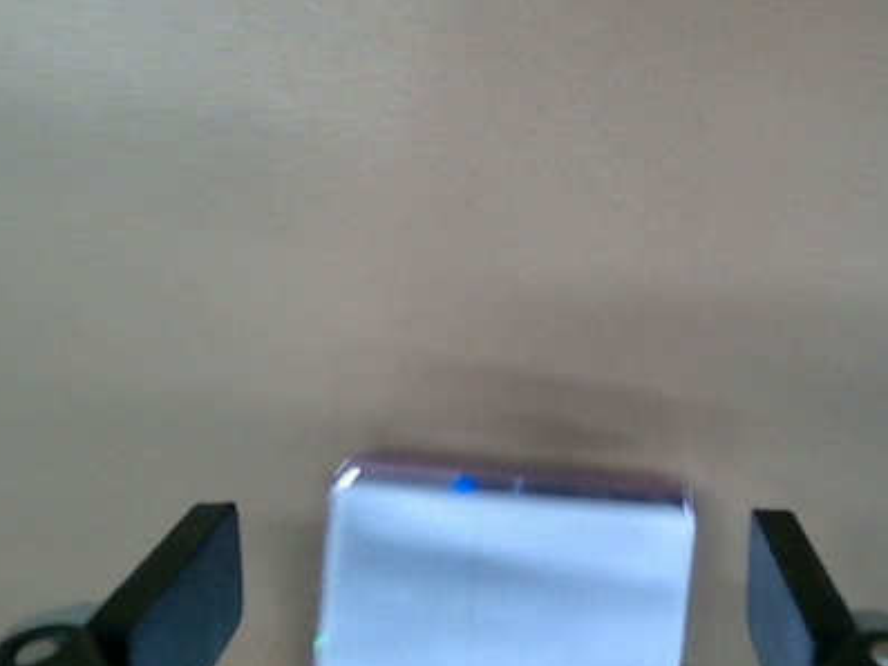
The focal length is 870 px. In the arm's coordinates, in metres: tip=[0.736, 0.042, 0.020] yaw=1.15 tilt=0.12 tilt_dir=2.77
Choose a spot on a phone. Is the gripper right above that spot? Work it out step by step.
Phone: at (508, 615)
Where the gripper would land: (506, 513)
Gap right in the picture ~ 0.001 m
Gap up in the picture ~ -0.022 m
Picture right, in the arm's axes = (cos(yaw), sin(yaw)) = (cos(1.15), sin(1.15)) = (0.408, 0.913)
Picture up, in the arm's axes = (-sin(yaw), cos(yaw)) = (-0.913, 0.408)
Move = gap right * picture right + gap up * picture up = 0.001 * (0.408, 0.913) + (-0.022) * (-0.913, 0.408) = (0.020, -0.008) m
Target = tip + move = (0.736, 0.042) + (0.020, -0.008) = (0.756, 0.034) m
Distance to move = sqrt(0.020**2 + (-0.008)**2) = 0.022 m
Lined up (within 0.02 m)? 0.022 >= 0.02, so no
